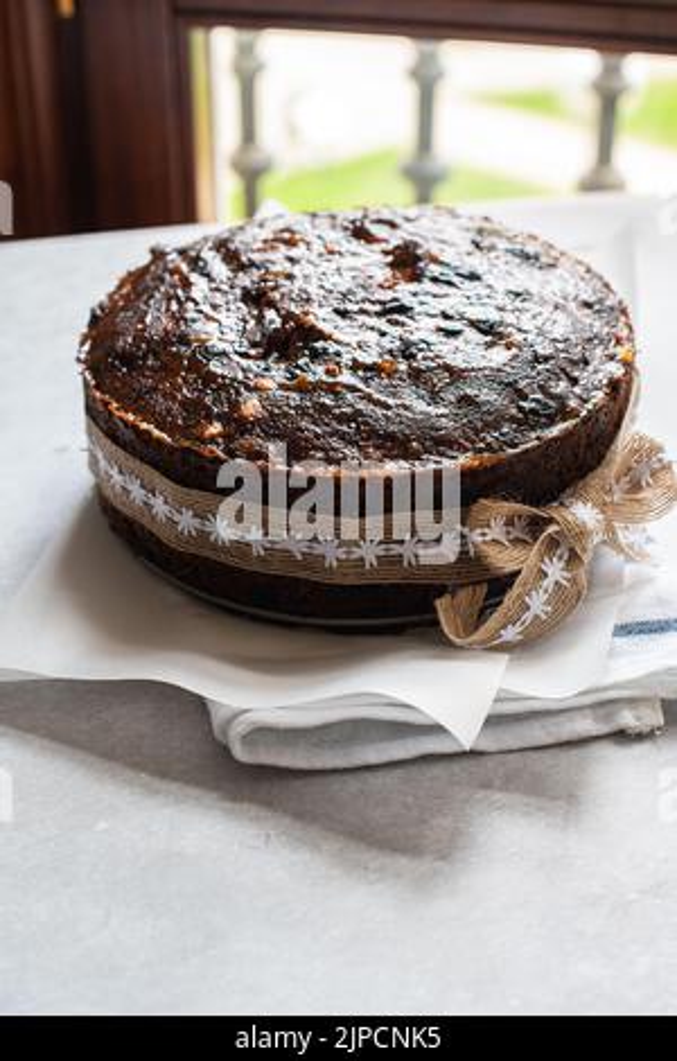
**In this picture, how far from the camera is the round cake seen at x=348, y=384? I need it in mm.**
~908 mm.

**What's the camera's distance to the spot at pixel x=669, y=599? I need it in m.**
~0.920 m.

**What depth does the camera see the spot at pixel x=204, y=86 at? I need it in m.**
~1.337 m.

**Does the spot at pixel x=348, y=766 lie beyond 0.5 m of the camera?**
Yes.

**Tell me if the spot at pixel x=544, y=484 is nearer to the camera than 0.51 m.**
No.

